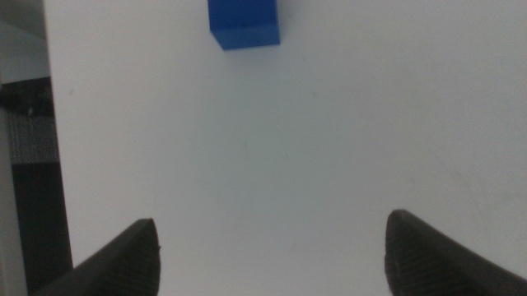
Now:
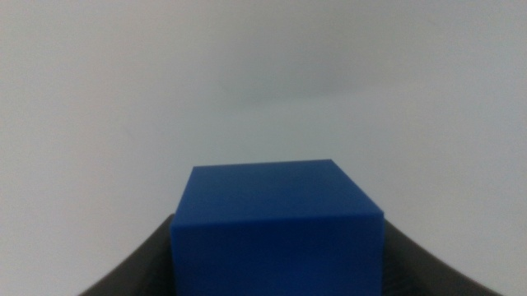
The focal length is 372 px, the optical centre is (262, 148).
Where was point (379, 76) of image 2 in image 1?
[388, 12]
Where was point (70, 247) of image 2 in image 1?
[189, 114]
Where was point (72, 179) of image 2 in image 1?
[195, 71]
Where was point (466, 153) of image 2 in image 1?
[456, 65]
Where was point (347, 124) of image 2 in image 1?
[367, 43]
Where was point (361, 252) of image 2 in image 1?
on the gripper
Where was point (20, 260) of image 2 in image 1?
[159, 119]
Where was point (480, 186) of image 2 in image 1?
[470, 90]
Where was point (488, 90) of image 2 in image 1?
[470, 22]
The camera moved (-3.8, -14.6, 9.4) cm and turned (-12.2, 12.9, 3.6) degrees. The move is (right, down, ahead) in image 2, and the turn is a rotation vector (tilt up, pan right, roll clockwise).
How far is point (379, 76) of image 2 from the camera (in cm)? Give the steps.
Match in image 1: (388, 12)
Lens distortion: small
With the camera's turn undone = (388, 12) rotated by (12.2, -12.9, -3.6) degrees = (296, -83)
Disparity in y = -83 - 76 = -159 px
Pixels from centre = -83 - 148 = -231 px
Depth = (focal length * move down - pixels from centre * move ahead) / disparity = (372 * (-14.6) - (-231) * 9.4) / (-159) = (-5431.2 - (-2171.4)) / (-159) = -3259.8 / (-159) = 20.5 cm
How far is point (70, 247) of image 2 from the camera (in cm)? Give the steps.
Match in image 1: (189, 114)
Lens distortion: small
With the camera's turn undone = (189, 114) rotated by (12.2, -12.9, -3.6) degrees = (86, 33)
Disparity in y = 33 - 247 = -214 px
Pixels from centre = 33 - 148 = -115 px
Depth = (focal length * move down - pixels from centre * move ahead) / disparity = (372 * (-14.6) - (-115) * 9.4) / (-214) = (-5431.2 - (-1081)) / (-214) = -4350.2 / (-214) = 20.3 cm
